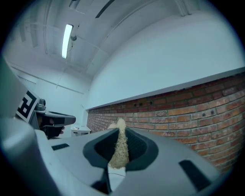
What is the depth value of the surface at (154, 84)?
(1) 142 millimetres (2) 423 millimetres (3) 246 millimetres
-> 2
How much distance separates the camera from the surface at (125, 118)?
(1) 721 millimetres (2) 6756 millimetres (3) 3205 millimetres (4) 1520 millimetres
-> 1
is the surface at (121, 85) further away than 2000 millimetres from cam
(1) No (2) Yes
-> 1
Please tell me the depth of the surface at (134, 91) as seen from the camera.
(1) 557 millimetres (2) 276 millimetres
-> 1
